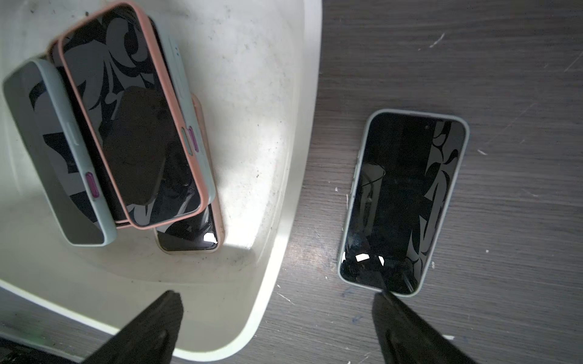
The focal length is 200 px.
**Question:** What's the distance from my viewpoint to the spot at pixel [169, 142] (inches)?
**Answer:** about 6.0 in

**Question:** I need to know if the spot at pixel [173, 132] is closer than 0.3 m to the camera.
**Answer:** yep

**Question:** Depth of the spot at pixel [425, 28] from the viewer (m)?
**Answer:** about 0.151 m

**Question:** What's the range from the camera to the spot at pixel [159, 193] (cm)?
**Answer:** about 16.2 cm

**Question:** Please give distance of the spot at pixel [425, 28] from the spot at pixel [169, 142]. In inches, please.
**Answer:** about 8.1 in

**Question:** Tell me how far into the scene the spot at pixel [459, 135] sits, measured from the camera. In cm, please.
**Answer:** about 15.6 cm

